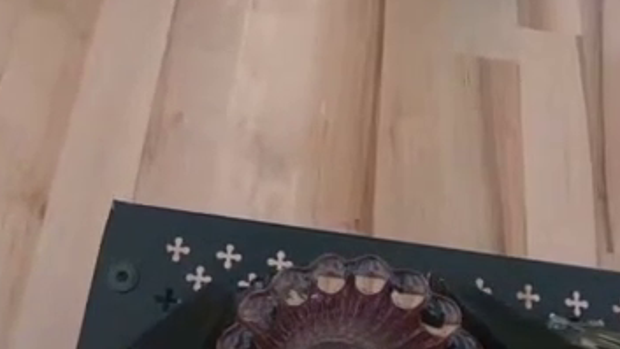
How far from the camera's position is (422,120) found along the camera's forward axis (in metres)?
0.36

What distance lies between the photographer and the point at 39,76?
340 millimetres

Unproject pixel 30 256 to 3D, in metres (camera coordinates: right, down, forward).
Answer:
(-0.152, 0.045, 0.298)

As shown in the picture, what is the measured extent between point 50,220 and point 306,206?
0.14 metres

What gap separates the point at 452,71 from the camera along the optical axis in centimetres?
38.0

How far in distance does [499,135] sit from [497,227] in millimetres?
61

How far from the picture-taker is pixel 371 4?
392 millimetres

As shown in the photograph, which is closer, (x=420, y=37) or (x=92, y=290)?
(x=92, y=290)

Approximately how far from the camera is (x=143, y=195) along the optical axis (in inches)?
12.60

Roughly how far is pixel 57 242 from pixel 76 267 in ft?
0.06

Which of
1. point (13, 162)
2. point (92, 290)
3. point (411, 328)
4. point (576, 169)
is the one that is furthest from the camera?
point (576, 169)

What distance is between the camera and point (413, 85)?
37.2cm

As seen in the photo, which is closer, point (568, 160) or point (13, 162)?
point (13, 162)

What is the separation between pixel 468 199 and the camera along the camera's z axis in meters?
0.35

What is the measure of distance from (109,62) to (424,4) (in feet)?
0.70

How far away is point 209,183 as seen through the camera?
12.93 inches

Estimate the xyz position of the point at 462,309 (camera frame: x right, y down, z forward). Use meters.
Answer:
(0.023, 0.021, 0.088)

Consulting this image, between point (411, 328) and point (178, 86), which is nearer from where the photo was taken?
point (411, 328)

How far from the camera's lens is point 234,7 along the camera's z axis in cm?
37.7

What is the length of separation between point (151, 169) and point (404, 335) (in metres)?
0.26

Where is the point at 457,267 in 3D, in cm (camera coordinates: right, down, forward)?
(5.0, 3.2, 19.4)

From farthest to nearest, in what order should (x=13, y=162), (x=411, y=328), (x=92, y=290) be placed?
(x=13, y=162)
(x=92, y=290)
(x=411, y=328)

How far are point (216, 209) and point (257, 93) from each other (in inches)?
3.14
